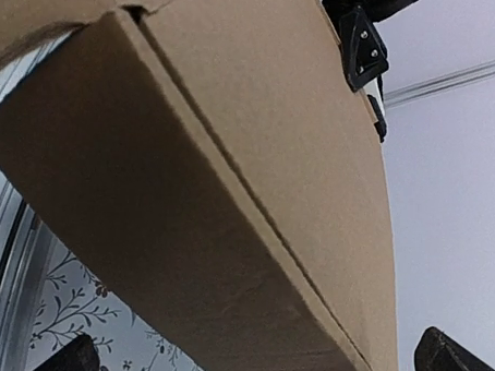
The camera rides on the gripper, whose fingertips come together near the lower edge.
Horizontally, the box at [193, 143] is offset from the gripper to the left.
